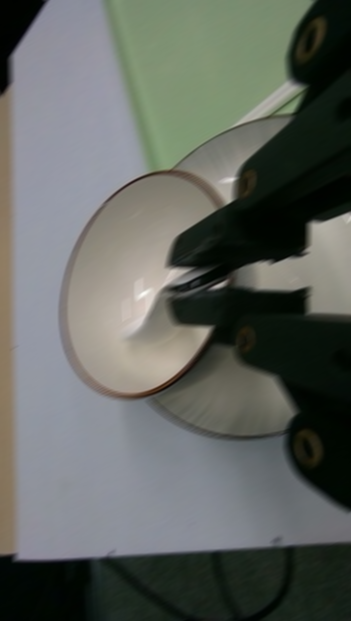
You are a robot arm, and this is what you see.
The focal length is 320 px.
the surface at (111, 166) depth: 32 centimeters.
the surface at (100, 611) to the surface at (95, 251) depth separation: 79 centimeters.
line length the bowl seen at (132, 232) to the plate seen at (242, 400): 12 centimeters.
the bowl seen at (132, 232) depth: 20 centimeters.
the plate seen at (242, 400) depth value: 17 centimeters.
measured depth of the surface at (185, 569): 86 centimeters.
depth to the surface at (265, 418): 16 centimeters.
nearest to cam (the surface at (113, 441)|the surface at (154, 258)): The surface at (154, 258).
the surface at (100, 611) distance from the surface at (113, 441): 114 centimeters.
